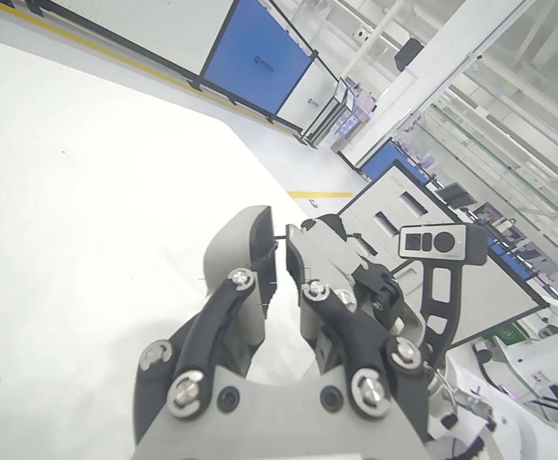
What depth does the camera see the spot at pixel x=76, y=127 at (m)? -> 0.31
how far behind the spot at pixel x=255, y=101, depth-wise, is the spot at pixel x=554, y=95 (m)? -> 0.51
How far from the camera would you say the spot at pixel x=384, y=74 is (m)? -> 4.26
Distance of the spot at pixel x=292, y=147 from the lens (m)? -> 2.97
